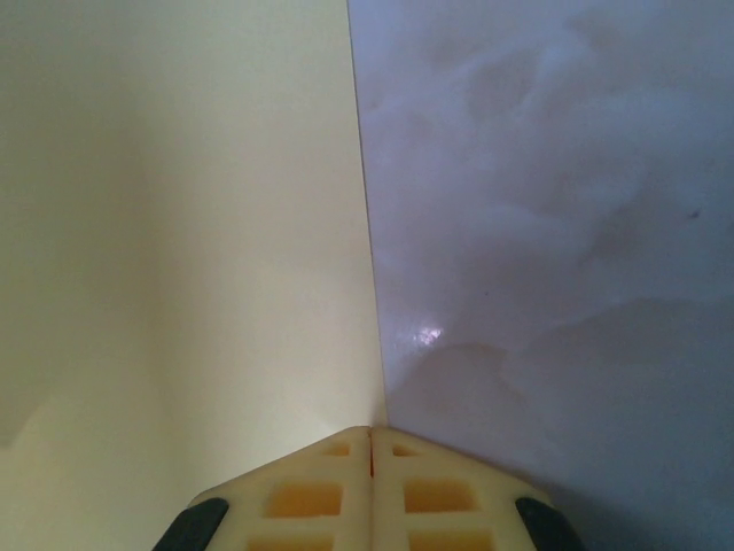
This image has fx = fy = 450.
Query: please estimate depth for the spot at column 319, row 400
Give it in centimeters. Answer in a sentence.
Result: From where the picture was taken, the spot at column 319, row 400 is about 10 centimeters away.
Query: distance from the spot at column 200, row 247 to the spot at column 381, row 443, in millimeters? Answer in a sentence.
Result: The direct distance between the spot at column 200, row 247 and the spot at column 381, row 443 works out to 68 millimeters.
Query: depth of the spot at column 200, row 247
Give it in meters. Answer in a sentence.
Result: The spot at column 200, row 247 is at a depth of 0.11 meters.
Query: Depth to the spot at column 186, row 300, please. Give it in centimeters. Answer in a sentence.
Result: The spot at column 186, row 300 lies at roughly 13 centimeters from the camera.
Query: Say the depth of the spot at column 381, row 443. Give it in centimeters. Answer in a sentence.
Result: The distance between the lens and the spot at column 381, row 443 is 8 centimeters.
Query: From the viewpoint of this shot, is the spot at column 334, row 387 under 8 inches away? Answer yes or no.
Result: Yes.
